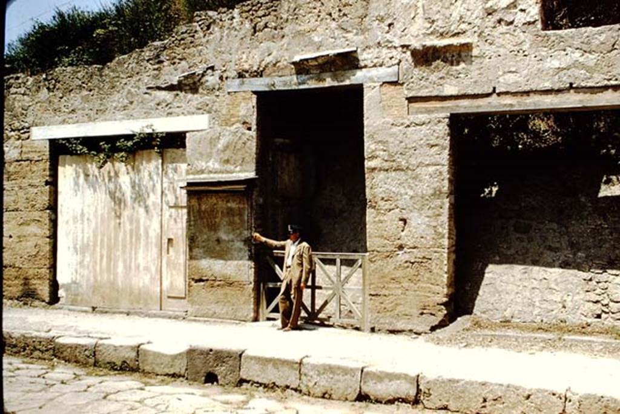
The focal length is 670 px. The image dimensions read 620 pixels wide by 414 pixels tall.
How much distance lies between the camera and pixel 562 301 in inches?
330

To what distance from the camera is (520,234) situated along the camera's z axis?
894cm

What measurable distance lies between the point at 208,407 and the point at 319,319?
10.9 ft

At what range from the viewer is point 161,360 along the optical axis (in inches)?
273

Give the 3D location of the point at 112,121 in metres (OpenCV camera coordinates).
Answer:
(-2.93, -1.27, 9.92)

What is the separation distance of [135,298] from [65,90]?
3.43 meters

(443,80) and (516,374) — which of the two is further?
(443,80)

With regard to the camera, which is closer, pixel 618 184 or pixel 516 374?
pixel 516 374

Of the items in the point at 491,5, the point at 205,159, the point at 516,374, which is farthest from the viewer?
the point at 205,159

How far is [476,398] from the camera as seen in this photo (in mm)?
5504

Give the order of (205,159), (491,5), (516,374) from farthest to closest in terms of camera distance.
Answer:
(205,159) > (491,5) > (516,374)

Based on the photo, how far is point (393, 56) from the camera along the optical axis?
8.16 m

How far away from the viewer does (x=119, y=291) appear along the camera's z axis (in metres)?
9.96

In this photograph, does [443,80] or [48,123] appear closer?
[443,80]

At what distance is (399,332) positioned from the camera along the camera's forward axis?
7984 millimetres

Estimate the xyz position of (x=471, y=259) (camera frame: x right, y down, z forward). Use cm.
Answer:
(220, 71, 906)

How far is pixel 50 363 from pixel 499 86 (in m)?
6.01

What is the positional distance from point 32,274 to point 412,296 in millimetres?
6155

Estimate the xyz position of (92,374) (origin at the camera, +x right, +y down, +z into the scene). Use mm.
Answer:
(-2287, 1767, 7020)

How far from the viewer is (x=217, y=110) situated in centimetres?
918

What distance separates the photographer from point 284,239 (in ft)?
31.7

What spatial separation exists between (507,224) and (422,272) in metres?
1.87

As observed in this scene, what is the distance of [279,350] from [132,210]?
4.17m
